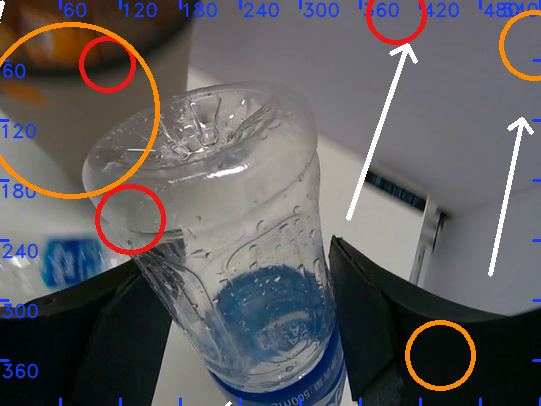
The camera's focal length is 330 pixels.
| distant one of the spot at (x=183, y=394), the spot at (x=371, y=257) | spot at (x=371, y=257) |
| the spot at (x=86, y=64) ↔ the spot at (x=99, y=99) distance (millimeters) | 32 |
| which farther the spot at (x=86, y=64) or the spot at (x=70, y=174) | spot at (x=70, y=174) |
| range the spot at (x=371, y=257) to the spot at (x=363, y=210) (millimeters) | 71 |
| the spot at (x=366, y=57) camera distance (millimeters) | 368 |
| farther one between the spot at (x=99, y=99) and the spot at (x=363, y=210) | spot at (x=363, y=210) |
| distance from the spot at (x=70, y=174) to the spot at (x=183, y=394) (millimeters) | 282 |
